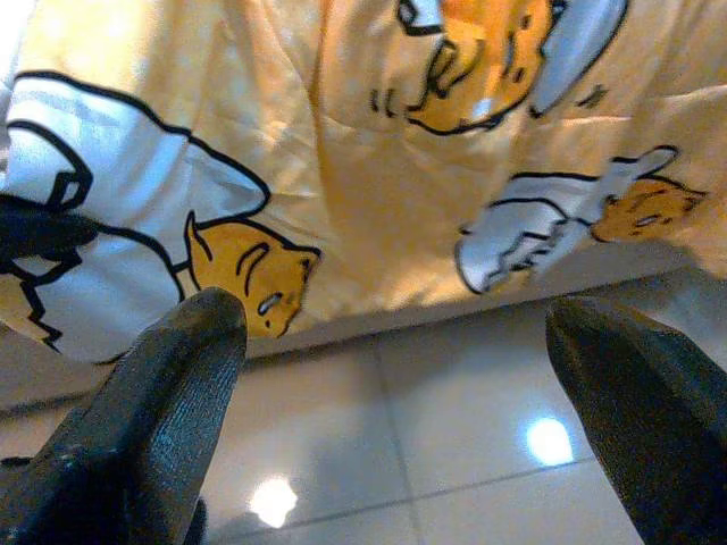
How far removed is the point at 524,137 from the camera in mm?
404

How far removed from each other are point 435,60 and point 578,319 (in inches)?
11.78

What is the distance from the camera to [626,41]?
1.234 ft

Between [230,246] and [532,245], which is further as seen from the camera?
[532,245]

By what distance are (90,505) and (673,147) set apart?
58.3cm

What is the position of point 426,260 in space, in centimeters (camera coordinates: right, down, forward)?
(7.0, -1.2, 50.5)

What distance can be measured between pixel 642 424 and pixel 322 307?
16.87 inches

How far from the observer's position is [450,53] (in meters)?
0.337

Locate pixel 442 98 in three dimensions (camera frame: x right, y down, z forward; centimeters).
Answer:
(6.2, -13.4, 35.7)

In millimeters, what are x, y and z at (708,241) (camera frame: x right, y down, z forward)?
(426, -38, 568)

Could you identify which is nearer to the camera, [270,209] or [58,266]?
[58,266]

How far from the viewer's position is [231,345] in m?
0.093

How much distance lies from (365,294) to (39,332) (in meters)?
0.300

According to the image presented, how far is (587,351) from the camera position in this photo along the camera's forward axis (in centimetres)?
8.8

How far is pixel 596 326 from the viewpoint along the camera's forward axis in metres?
0.085

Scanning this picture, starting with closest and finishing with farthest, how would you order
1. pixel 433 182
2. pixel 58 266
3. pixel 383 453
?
1. pixel 58 266
2. pixel 433 182
3. pixel 383 453

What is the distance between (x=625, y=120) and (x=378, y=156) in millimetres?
237

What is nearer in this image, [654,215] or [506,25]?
[506,25]

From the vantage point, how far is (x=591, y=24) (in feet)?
1.177

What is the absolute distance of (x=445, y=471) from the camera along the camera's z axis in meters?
0.681

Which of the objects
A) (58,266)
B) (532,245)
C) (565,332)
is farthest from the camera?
(532,245)

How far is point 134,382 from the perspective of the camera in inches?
2.59

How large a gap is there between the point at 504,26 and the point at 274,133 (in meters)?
0.186
